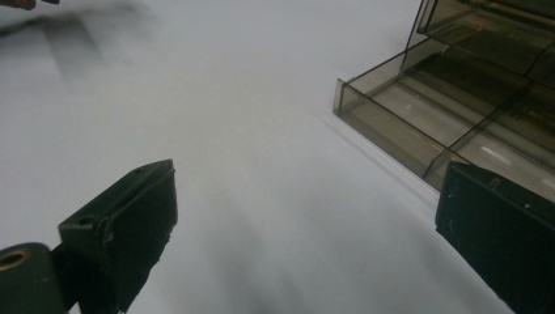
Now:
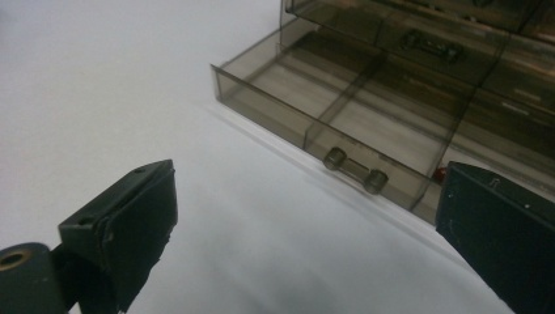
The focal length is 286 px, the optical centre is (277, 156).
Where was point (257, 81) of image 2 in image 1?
[377, 99]
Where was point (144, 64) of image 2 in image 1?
[267, 71]
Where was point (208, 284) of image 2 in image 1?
[316, 295]
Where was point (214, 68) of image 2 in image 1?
[340, 82]
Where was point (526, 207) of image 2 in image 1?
on the gripper
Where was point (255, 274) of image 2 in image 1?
[365, 298]
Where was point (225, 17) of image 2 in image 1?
[344, 32]
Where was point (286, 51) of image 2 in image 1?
[407, 72]
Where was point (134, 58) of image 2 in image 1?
[258, 64]
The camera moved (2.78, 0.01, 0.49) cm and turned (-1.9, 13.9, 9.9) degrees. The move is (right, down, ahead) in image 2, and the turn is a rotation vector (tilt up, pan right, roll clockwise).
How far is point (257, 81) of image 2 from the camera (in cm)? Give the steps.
Same point in image 1: (377, 99)
Lens distortion: small
With the camera's turn undone = (377, 99) rotated by (1.9, -13.9, -9.9) degrees = (293, 82)
Parallax in x = 293 - 257 = 36 px
Pixels from centre = 293 - 277 = 16 px
Depth = (focal length · move right - pixels from centre · move ahead) / parallax = (286 · 2.78 - 16 · 0.49) / 36 = (795.08 - 7.84) / 36 = 787.24 / 36 = 21.9 cm
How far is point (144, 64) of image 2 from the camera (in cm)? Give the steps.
Same point in image 1: (267, 71)
Lens distortion: small
With the camera's turn undone = (267, 71) rotated by (1.9, -13.9, -9.9) degrees = (179, 66)
Parallax in x = 179 - 144 = 35 px
Pixels from centre = 179 - 277 = -98 px
Depth = (focal length · move right - pixels from centre · move ahead) / parallax = (286 · 2.78 - (-98) · 0.49) / 35 = (795.08 - (-48.02)) / 35 = 843.1 / 35 = 24.1 cm
